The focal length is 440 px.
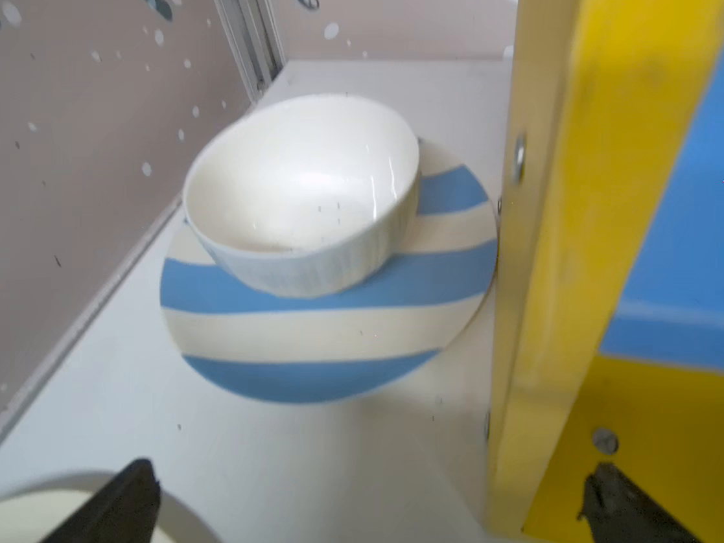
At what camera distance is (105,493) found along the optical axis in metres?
0.085

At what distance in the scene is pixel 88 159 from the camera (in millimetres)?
328

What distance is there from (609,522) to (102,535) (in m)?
0.095

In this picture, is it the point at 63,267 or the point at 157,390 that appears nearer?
the point at 157,390

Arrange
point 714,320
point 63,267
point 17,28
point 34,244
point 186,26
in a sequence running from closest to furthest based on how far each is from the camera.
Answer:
point 714,320 → point 17,28 → point 34,244 → point 63,267 → point 186,26

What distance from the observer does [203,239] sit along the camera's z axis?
19.5 centimetres

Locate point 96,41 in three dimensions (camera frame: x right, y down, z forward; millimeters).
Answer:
(-195, -160, 317)

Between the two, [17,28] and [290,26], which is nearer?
[17,28]

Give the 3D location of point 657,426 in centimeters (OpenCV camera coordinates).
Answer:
(11.8, 5.7, 17.5)

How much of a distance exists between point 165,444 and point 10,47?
247mm

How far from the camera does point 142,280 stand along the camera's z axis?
286 mm

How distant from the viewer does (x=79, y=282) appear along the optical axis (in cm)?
33.8

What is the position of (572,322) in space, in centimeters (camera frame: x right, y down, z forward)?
(3.2, 0.7, 6.7)

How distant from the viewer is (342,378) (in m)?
0.217

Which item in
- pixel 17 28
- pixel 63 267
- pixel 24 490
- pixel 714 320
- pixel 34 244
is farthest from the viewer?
pixel 63 267

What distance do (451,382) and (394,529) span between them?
63 millimetres

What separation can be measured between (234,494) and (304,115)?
0.605 feet

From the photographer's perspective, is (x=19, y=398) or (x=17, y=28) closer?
(x=17, y=28)

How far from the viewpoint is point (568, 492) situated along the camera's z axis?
0.168 meters

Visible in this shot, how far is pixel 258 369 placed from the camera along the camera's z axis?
0.743 ft

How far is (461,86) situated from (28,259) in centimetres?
34.6

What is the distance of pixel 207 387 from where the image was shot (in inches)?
9.13

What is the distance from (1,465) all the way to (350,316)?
181mm
